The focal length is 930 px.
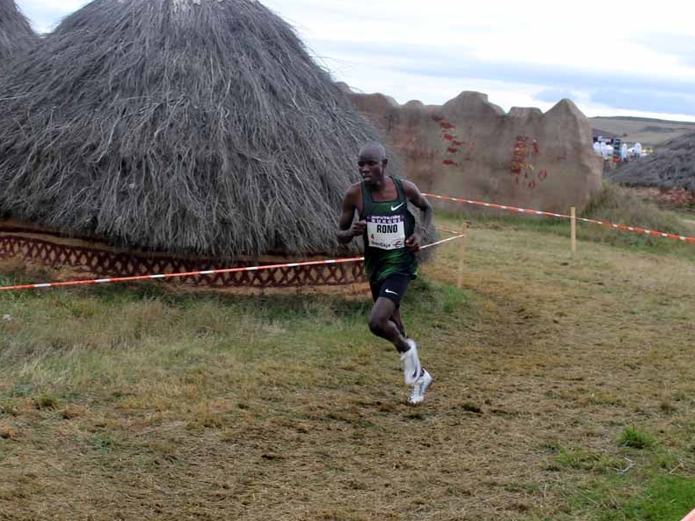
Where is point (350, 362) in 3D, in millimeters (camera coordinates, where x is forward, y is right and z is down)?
(6484, 18, 712)

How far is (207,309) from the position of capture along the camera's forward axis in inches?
283

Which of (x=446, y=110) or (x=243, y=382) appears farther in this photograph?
(x=446, y=110)

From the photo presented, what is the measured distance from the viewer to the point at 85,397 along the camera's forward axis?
5190 mm

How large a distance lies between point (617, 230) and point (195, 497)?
1248 centimetres

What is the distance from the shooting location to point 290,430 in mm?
5007

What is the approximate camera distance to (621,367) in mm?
6915

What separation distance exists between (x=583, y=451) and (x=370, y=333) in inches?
106

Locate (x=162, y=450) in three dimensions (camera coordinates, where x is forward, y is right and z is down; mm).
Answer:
(4516, -909, 931)

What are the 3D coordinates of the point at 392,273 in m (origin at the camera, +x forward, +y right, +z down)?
(5.64, 0.27, 0.08)

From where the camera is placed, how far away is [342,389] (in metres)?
5.89

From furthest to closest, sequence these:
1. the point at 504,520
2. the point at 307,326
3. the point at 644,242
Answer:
the point at 644,242, the point at 307,326, the point at 504,520

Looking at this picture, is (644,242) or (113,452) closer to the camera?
(113,452)

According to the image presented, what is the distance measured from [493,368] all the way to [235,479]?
2940mm

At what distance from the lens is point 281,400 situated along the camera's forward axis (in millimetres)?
5524

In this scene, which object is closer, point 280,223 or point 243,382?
point 243,382

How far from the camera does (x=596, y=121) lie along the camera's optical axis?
78.0 m

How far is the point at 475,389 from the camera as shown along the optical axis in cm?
612

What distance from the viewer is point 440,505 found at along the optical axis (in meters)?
4.10

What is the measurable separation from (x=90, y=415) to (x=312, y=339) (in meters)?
2.33

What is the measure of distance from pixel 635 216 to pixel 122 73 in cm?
1037

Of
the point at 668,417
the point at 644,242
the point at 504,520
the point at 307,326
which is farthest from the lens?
the point at 644,242

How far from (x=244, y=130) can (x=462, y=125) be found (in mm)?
9712
